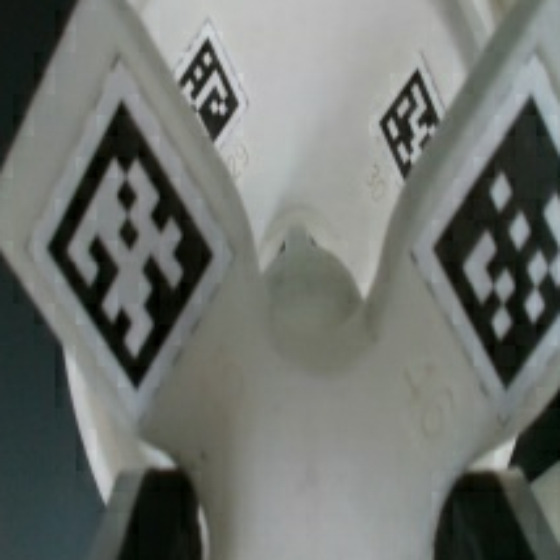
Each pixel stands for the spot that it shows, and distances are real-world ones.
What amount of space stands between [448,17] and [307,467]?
142mm

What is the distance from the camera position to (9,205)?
0.211 feet

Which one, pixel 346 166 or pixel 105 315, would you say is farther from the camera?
pixel 346 166

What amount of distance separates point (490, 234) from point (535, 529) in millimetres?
31

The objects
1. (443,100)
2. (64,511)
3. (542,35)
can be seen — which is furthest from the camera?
(64,511)

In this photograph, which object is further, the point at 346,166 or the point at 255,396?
the point at 346,166

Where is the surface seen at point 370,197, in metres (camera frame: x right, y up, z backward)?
(0.040, 0.021, -0.182)

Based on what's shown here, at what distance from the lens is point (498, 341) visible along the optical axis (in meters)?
0.07

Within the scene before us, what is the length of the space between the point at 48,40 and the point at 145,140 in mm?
147

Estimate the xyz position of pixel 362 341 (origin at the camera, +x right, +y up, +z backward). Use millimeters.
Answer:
(14, -6, -72)

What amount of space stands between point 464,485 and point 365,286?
0.11 metres

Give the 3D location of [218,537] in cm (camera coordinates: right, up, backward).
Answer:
(-1.2, -2.7, -7.8)

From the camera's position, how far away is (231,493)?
0.08 m

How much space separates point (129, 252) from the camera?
66mm

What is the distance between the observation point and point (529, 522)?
0.07 meters

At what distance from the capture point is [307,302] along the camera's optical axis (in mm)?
93

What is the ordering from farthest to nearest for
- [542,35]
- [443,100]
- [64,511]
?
[64,511]
[443,100]
[542,35]

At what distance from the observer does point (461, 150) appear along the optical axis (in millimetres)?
63

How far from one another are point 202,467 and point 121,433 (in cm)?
13.7

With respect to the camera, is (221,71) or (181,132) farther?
(221,71)

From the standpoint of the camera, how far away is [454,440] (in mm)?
72

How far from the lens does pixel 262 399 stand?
7.2cm
